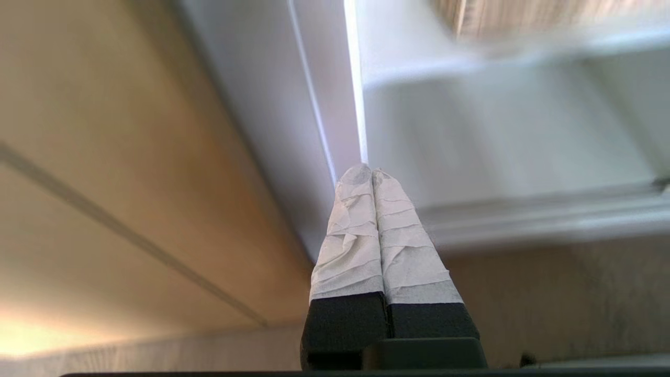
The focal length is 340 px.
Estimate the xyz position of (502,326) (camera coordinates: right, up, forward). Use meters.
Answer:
(0.396, -0.315, 0.803)

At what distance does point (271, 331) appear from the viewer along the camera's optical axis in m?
0.837

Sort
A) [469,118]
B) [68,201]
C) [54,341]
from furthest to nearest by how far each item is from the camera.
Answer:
[469,118]
[54,341]
[68,201]

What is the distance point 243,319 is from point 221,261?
31.5 cm

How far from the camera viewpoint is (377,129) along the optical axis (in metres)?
1.049

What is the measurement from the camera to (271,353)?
81.1 centimetres

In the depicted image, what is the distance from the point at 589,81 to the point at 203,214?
1234 mm

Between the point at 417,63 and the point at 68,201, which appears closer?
the point at 68,201

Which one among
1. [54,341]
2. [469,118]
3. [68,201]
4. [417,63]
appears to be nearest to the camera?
[68,201]

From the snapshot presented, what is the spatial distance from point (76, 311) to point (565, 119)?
125.9cm

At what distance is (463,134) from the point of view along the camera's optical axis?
100.4 cm

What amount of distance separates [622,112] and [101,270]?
130.1 cm

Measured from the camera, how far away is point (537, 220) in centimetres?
84.5

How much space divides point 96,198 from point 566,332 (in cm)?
94.4

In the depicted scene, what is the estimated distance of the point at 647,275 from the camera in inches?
32.43

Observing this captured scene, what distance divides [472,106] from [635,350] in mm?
732

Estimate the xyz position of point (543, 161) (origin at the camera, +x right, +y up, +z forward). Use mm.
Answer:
(572, 91, 931)

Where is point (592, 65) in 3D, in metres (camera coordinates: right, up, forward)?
(0.833, 0.418, 1.096)

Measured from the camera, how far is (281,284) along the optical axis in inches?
20.97

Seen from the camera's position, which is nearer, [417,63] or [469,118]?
[417,63]

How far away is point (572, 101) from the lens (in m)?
1.025

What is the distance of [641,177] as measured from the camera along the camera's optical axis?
2.866 ft
